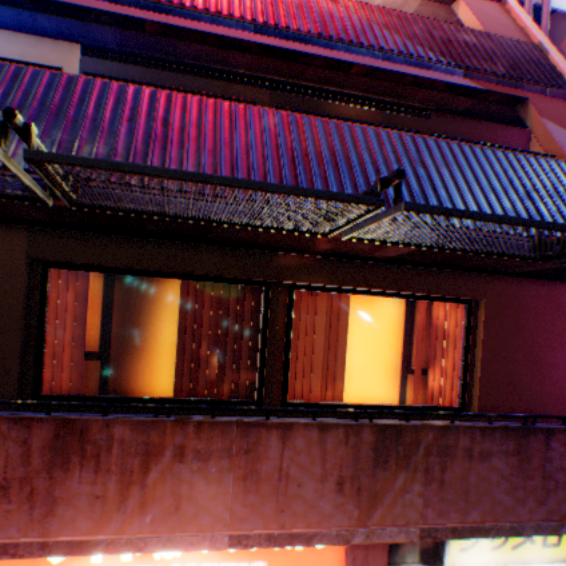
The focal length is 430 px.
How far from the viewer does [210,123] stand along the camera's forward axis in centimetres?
488

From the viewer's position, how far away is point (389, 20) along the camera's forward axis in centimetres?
792

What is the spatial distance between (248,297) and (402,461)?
2.76 m

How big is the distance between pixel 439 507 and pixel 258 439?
2104 millimetres

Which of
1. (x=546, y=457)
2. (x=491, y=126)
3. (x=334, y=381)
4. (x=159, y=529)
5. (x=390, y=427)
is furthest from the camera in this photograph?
(x=491, y=126)

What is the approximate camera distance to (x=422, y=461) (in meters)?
4.30

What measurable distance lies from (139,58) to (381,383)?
640cm

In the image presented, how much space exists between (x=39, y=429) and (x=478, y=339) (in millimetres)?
5588

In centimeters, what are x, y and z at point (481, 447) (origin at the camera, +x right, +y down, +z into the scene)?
(211, 178, 448)

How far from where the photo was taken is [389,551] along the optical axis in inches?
208

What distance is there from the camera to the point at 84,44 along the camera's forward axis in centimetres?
691

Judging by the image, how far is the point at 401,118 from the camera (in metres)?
8.11

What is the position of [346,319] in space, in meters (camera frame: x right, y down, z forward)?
(0.88, 0.55, 6.03)

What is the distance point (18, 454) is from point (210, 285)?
291cm

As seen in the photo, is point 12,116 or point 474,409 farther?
point 474,409

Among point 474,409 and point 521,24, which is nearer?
point 474,409

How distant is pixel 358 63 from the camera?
6766 millimetres

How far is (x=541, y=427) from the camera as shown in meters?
4.68

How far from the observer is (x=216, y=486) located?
12.4ft

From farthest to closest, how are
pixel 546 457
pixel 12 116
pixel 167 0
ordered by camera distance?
pixel 167 0
pixel 546 457
pixel 12 116

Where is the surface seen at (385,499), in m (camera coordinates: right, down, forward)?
(1.03, 2.22, 4.17)

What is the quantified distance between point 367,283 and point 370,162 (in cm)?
153
